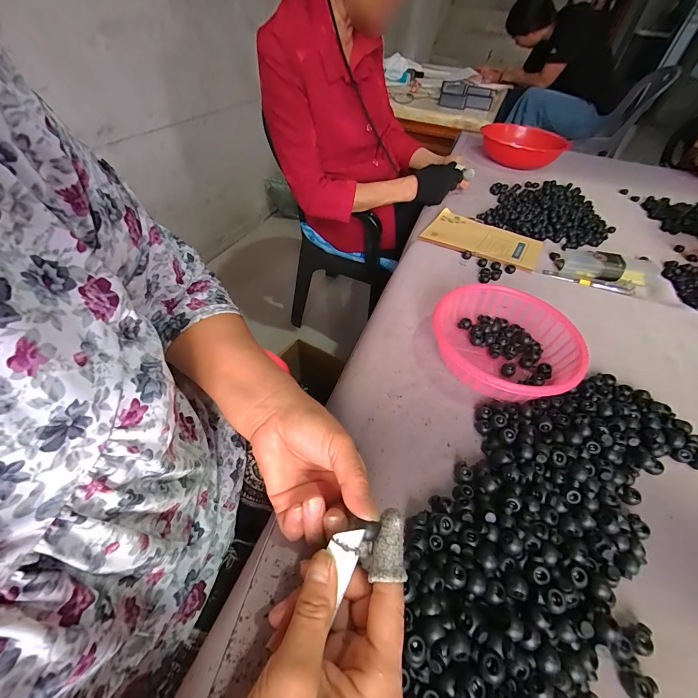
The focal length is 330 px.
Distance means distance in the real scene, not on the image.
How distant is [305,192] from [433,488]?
2.144ft

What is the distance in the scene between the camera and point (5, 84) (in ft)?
0.527

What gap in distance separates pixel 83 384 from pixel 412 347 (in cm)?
33.3

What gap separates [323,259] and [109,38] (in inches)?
31.34

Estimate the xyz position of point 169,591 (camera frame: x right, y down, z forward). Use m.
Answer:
(-0.151, 0.204, 0.275)

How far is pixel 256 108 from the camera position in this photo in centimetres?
126.7

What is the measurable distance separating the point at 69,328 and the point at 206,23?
56.34 inches

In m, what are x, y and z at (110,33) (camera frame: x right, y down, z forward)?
(-0.636, -0.838, 0.870)

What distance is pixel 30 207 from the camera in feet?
0.554

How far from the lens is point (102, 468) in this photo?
189 mm

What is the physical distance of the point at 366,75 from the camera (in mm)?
753

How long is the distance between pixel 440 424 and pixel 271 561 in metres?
0.203

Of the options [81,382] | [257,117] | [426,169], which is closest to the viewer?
[81,382]

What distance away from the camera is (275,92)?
25.56 inches

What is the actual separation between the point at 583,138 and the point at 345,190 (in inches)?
90.31

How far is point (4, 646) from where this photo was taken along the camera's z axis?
0.147 metres

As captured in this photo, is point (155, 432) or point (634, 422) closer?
point (155, 432)

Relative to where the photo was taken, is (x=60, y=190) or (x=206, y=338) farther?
(x=206, y=338)

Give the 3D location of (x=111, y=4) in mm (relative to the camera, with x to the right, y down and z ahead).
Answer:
(-628, -907, 862)

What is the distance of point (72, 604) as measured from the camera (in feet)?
0.584

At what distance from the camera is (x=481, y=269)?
546 mm

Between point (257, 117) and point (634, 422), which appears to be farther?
point (257, 117)

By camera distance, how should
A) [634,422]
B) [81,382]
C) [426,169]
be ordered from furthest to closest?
[426,169]
[634,422]
[81,382]
